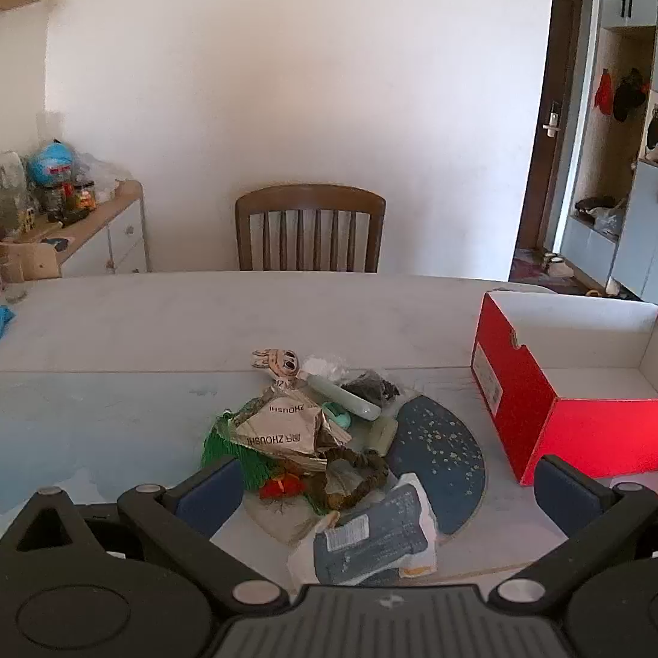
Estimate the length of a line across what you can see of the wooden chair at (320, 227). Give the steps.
Actual size ≈ 44.1 cm
Edge pixels: (235, 226), (382, 229)
Size in pixels = sqrt((382 - 235)^2 + (229 - 226)^2) = 147 px
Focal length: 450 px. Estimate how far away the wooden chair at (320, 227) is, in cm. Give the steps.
Distance = focal length * actual size / size in pixels = 450 * 44.1 / 147 = 135.0 cm
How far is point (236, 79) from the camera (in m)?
1.09
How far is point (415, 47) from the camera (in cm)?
114.3
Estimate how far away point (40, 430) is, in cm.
38.3
